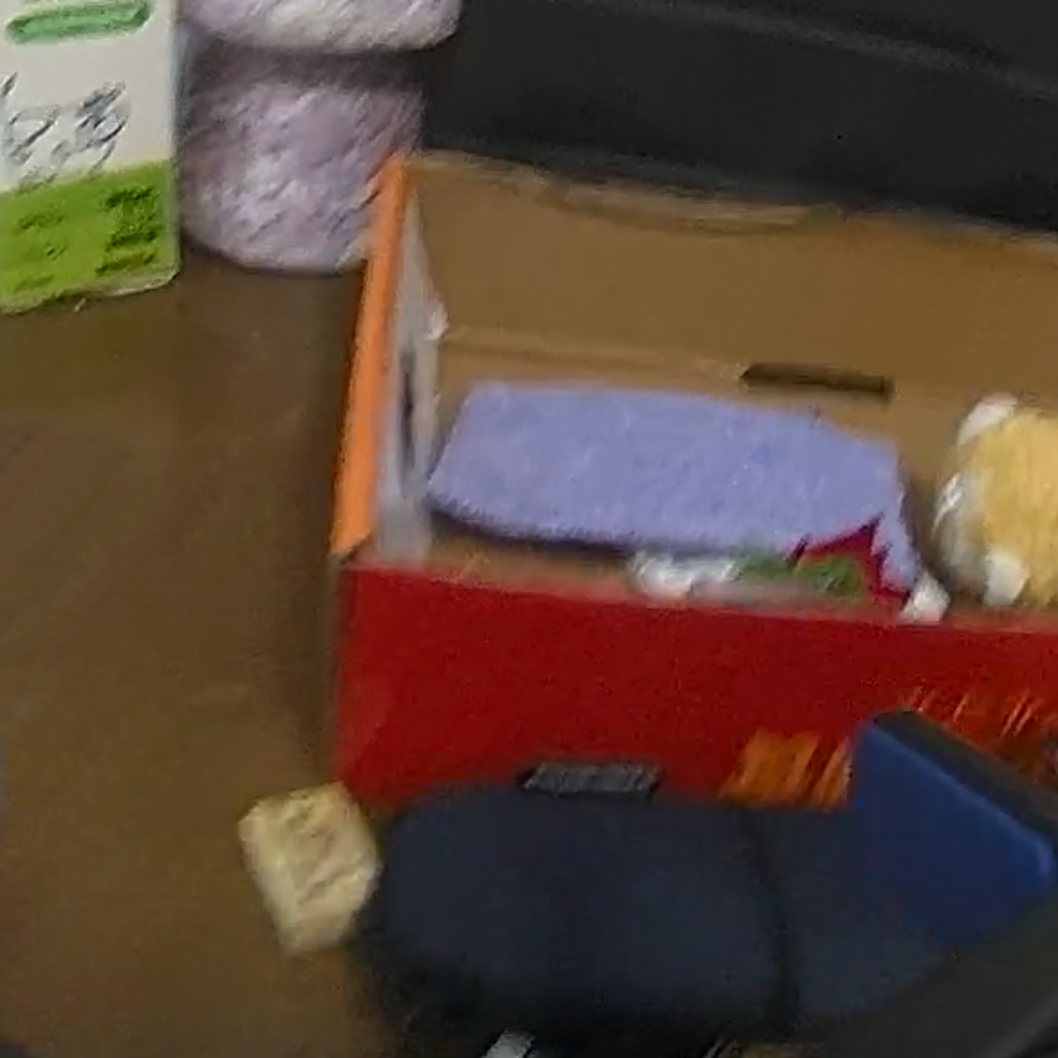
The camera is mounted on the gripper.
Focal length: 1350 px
Q: In image coordinates where x increases rightward, what sign, positive or negative, does the horizontal displacement from the small beige block at x=316, y=838 to the navy pouch have?
a) positive
b) negative
A: a
Q: Cropping steadily from the right border, which object starts losing pixels first: the navy pouch or the small beige block at x=316, y=838?
a) the small beige block
b) the navy pouch
A: b
Q: Which would leave less of the scene visible when the robot holds it up to its camera, the small beige block at x=316, y=838 or the milk carton at x=65, y=24?
a) the milk carton
b) the small beige block
A: a
